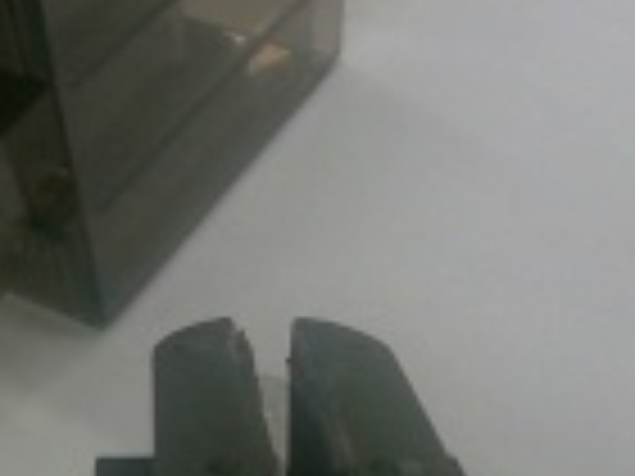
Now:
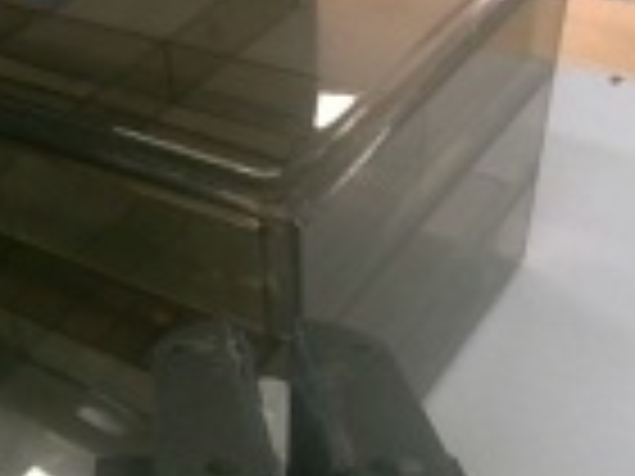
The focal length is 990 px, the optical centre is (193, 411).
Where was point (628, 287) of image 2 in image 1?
[442, 81]
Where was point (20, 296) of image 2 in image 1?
out of view
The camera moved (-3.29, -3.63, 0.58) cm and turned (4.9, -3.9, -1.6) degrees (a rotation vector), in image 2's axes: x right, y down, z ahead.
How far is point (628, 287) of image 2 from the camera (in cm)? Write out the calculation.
In image 1: (442, 81)
Lens distortion: small
Corrected for the turn = (442, 81) rotated by (-4.9, 3.9, 1.6) degrees = (516, 175)
Disparity in x = 516 - 628 = -112 px
Pixels from centre = 516 - 193 = 323 px
Depth = (focal length × move right - pixels from centre × move ahead) / disparity = (990 × (-3.29) - 323 × 0.58) / (-112) = (-3257.1 - 187.34) / (-112) = -3444.44 / (-112) = 30.8 cm
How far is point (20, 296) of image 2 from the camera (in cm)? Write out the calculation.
In image 1: out of view, so can't triangulate
Estimated depth ≈ 24.6 cm
